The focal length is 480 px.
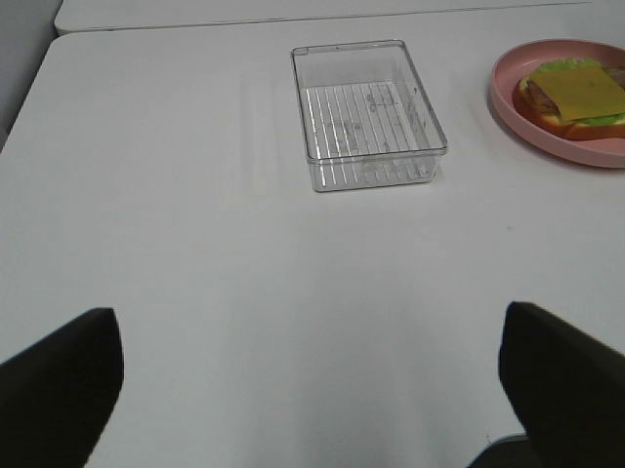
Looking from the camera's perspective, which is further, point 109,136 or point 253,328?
point 109,136

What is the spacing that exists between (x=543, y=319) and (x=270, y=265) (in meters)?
0.33

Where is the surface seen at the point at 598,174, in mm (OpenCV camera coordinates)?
(290, -39, 491)

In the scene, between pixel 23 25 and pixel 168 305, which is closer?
pixel 168 305

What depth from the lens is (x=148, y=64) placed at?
624mm

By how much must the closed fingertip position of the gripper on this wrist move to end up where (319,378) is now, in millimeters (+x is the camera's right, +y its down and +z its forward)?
(7, 91, 236)

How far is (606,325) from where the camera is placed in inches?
15.08

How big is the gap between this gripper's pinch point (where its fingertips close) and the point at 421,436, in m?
0.25

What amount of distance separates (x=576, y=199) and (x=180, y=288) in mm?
380

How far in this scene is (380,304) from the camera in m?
0.40

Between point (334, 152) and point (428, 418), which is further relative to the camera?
point (334, 152)

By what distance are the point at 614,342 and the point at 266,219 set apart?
11.93 inches

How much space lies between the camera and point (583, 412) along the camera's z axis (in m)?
0.09

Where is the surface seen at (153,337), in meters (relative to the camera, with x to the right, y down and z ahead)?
(-0.123, 0.098, 0.380)

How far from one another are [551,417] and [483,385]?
0.906 ft

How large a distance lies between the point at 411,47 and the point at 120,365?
0.61 meters

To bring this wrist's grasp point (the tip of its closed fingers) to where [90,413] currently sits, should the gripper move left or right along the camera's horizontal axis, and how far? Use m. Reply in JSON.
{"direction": "left", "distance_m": 0.047}

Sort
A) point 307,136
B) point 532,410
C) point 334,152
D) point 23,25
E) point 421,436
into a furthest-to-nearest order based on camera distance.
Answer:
point 23,25 > point 334,152 > point 307,136 > point 421,436 > point 532,410

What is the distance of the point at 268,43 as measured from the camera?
656 mm

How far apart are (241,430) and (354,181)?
24.8cm

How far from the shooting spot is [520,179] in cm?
48.8

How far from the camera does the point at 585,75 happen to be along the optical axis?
21.50 inches

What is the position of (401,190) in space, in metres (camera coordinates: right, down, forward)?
(0.091, -0.022, 0.480)

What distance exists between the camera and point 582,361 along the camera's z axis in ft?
0.30

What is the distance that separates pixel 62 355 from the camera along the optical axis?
94mm

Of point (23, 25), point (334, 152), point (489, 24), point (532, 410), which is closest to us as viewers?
point (532, 410)

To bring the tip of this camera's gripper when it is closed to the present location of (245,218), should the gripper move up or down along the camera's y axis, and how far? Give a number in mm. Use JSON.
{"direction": "up", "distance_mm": 26}
